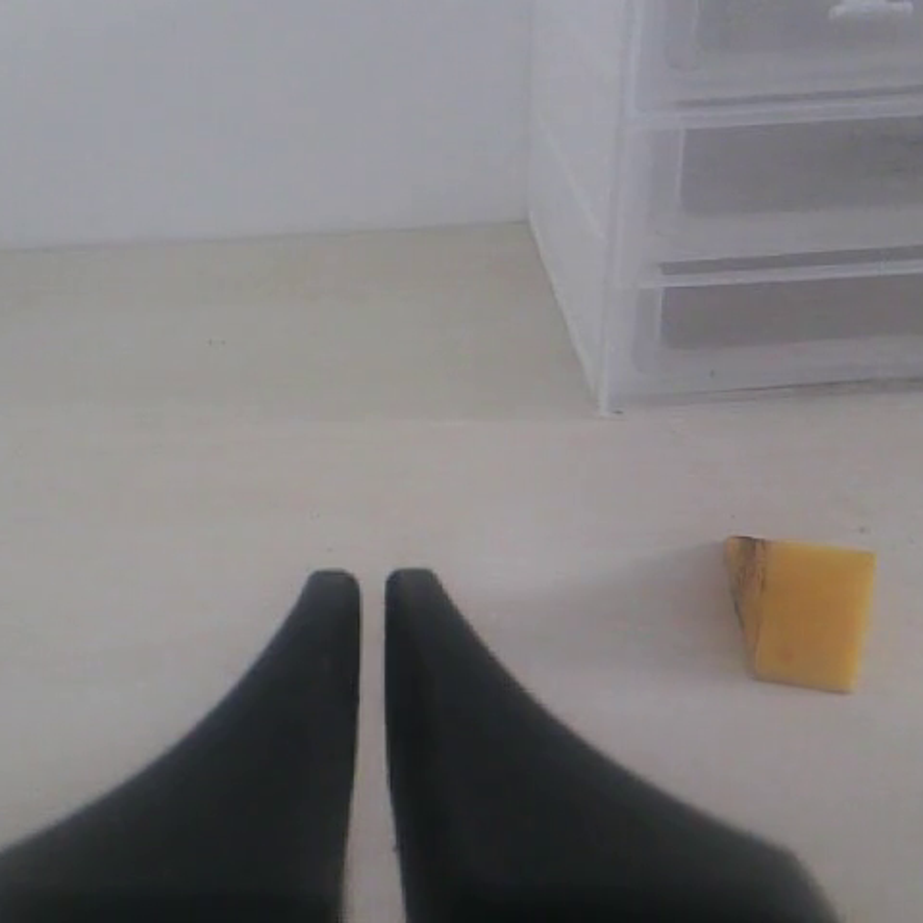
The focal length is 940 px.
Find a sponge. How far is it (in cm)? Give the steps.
Position in the image: (800, 595)
Opposite edges: (785, 681), (803, 543)
Size in pixels = √((803 − 785)² + (681 − 543)²) = 139 px
Real size ≈ 4.9 cm
Distance = focal length × real size / size in pixels = 940 × 4.9 / 139 = 33.1 cm
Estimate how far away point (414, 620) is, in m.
0.100
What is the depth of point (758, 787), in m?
0.300
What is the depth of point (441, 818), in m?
0.066
